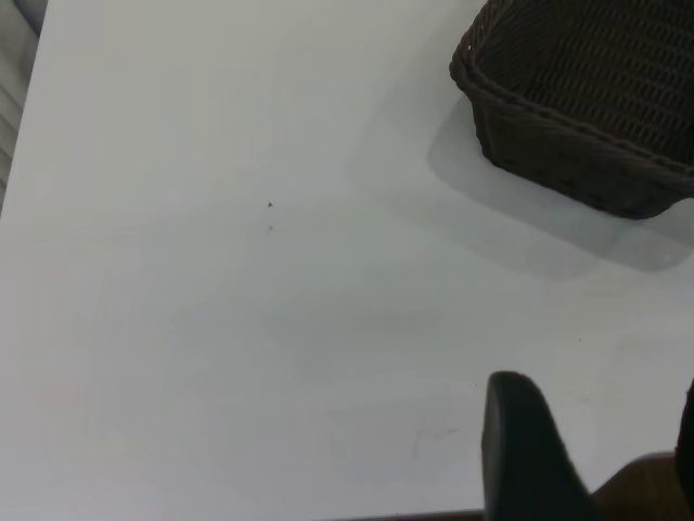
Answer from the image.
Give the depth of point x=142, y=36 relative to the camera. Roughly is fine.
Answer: The camera is separated from point x=142, y=36 by 59 cm.
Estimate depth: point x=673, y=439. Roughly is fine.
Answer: The photo places point x=673, y=439 at a depth of 41 cm.
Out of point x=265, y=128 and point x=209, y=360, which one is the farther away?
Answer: Of point x=265, y=128 and point x=209, y=360, the one farther from the camera is point x=265, y=128.
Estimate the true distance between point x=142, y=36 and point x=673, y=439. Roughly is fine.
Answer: A string stretched from point x=142, y=36 to point x=673, y=439 would measure 52 cm.
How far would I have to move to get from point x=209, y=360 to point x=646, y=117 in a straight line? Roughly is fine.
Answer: Point x=646, y=117 lies at a distance from point x=209, y=360 of about 37 cm.
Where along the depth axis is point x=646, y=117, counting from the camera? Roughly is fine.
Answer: The distance between the lens and point x=646, y=117 is 51 cm.
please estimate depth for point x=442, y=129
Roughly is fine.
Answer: As far as I can tell, point x=442, y=129 is 52 cm from the camera.
